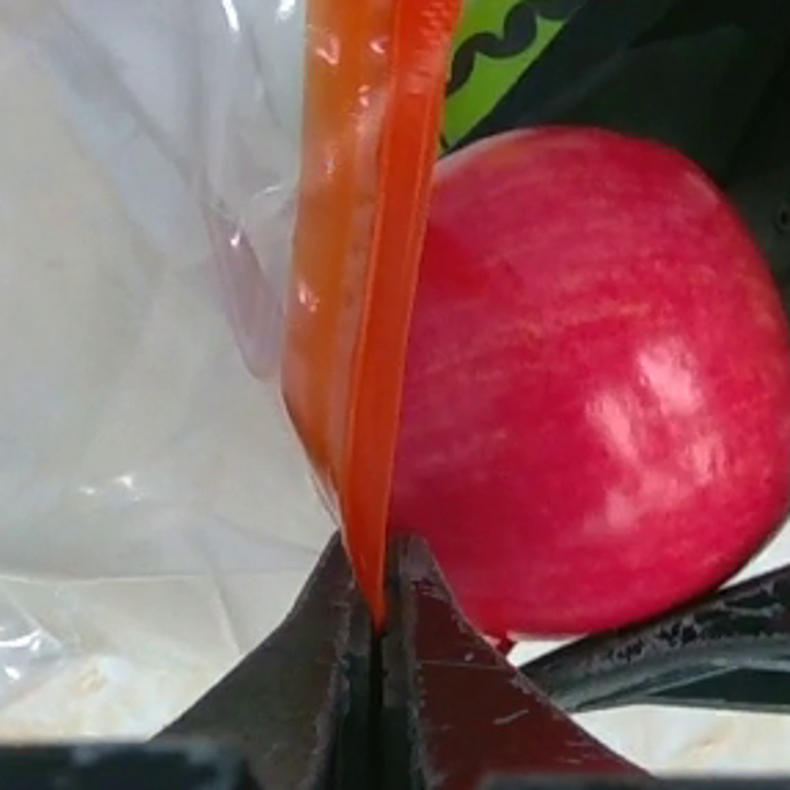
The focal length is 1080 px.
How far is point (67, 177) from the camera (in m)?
0.353
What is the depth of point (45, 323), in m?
0.353
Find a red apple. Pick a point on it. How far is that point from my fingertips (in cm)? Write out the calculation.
Where the fingertips would meet: pixel (384, 564), depth ≈ 14.9 cm
Red apple: pixel (604, 425), depth ≈ 13.8 cm
Forward = object depth - fingertip depth = 13.8 - 14.9 = -1.1 cm
Right of the fingertips ≈ 2.8 cm
Down from the fingertips ≈ -1.9 cm
Distance = √(forward² + right² + down²) = √((-1.1)² + 2.8² + (-1.9)²) = 3.6 cm
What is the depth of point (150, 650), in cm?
36.7
